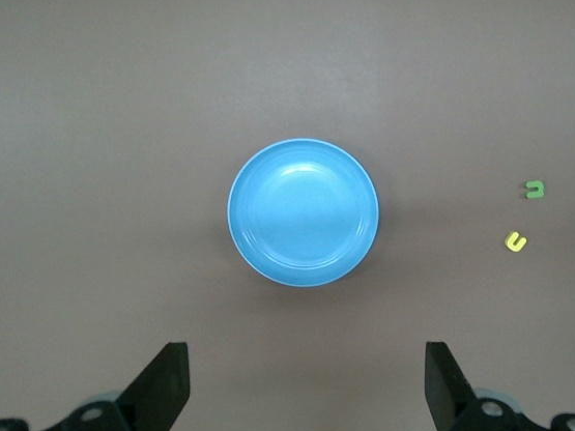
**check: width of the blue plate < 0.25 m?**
yep

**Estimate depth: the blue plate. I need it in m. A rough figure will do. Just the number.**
0.54

